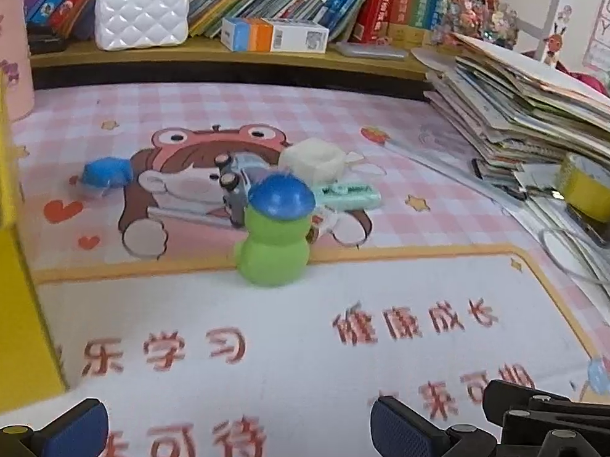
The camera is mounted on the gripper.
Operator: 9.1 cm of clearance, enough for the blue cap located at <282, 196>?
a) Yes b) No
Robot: a
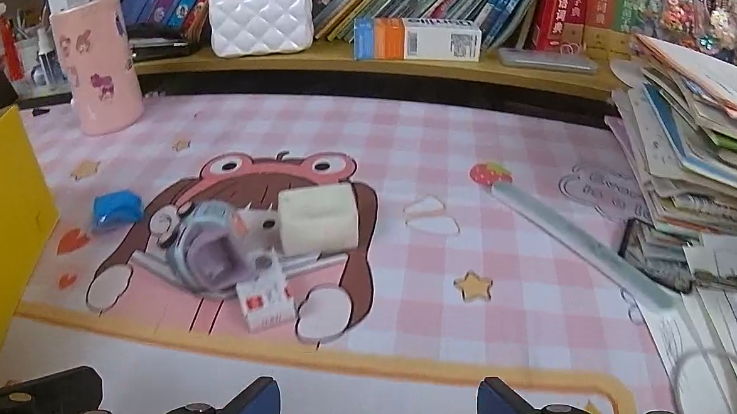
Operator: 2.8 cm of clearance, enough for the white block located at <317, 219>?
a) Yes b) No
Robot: b
